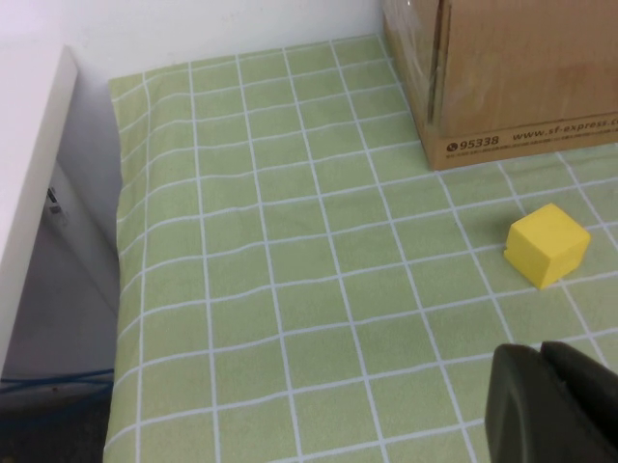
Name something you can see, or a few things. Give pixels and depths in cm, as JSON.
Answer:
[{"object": "checked green cloth", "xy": [291, 290], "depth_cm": 42.0}, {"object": "yellow foam cube", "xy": [547, 244], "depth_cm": 37.9}]

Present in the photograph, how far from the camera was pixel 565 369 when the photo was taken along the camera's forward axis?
3.84 inches

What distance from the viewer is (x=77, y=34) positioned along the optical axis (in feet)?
1.98

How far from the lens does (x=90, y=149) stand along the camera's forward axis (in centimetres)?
71.6

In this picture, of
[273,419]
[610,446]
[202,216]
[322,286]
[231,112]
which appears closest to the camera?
[610,446]

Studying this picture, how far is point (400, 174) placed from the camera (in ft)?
1.59

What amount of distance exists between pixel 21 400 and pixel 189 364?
1.01m

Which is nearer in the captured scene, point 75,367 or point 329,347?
point 329,347

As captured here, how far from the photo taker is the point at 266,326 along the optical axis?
404 millimetres

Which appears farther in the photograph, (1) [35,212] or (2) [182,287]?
(1) [35,212]

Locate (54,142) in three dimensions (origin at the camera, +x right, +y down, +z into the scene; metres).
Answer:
(-0.233, -0.091, 0.545)

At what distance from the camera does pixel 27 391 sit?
3.938 ft

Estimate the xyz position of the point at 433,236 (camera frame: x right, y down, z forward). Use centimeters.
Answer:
(9.6, -0.2, 43.9)

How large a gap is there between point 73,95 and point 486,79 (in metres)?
0.46

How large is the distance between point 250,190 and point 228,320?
12.7 cm

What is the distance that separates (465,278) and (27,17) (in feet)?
1.62

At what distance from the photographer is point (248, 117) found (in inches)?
21.79

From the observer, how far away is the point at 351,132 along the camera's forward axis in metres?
0.52
